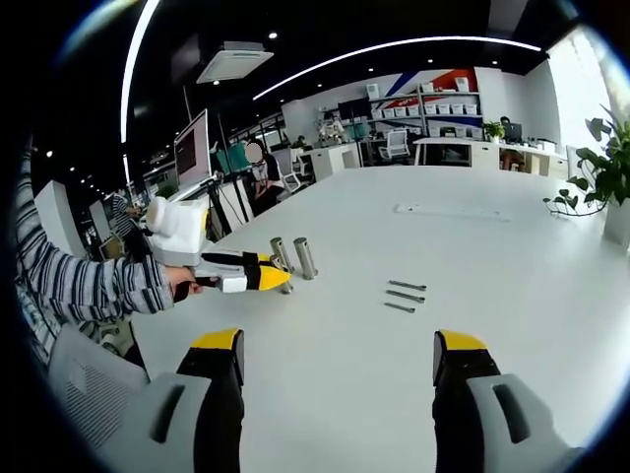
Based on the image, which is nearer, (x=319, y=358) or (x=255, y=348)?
(x=319, y=358)

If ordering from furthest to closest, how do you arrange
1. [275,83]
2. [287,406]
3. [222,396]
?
[275,83] > [287,406] > [222,396]

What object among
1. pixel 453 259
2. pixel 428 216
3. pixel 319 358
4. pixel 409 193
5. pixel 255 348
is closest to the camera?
pixel 319 358

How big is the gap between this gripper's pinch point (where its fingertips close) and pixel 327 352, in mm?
93

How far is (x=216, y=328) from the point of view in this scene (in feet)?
0.831

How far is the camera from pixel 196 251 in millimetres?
191

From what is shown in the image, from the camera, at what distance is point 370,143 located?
14.904 ft

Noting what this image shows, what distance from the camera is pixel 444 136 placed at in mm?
3879

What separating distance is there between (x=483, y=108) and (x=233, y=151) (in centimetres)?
507.0

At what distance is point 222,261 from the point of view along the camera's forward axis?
9.90 inches

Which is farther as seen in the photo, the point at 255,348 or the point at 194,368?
the point at 255,348

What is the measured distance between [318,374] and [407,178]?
29.30 inches

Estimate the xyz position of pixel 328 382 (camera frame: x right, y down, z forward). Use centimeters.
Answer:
(0.1, 13.5, 16.6)

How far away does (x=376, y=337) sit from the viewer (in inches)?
7.99

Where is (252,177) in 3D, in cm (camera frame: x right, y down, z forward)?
(-91.6, -77.6, 235.6)

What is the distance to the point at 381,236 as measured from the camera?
39.5 centimetres

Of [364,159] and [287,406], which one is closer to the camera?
[287,406]

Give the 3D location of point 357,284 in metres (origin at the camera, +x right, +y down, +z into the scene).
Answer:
(0.043, 0.060, 0.288)

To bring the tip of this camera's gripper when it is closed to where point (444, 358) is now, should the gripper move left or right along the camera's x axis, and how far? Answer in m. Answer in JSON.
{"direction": "right", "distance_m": 0.068}

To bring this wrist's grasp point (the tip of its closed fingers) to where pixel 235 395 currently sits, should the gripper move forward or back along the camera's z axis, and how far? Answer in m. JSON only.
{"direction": "back", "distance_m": 0.038}

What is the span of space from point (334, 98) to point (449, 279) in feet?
19.873

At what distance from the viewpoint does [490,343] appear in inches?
5.79

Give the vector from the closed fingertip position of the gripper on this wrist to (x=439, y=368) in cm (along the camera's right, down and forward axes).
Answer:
(6.6, 1.7, -2.7)

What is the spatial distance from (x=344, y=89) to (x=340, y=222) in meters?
5.796

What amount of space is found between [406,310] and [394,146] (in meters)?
4.246

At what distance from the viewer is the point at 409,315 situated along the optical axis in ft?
0.714

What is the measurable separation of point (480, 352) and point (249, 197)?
2.565m
